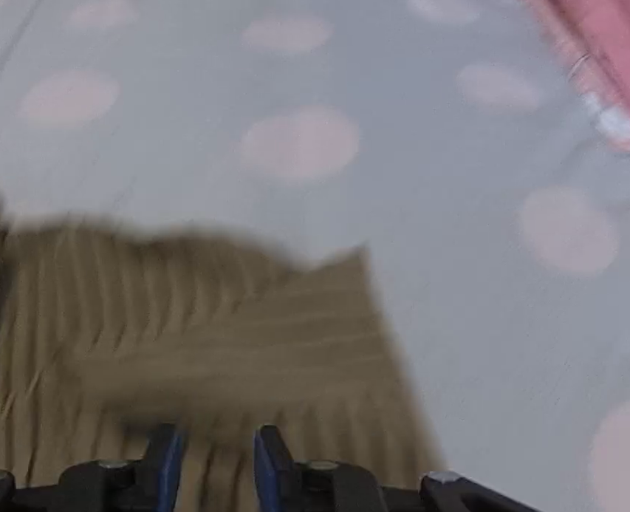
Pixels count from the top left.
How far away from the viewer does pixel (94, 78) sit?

306 mm

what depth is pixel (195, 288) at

209 mm

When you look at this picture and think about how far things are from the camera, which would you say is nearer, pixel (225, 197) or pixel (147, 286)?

pixel (147, 286)

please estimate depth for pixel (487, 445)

178 mm

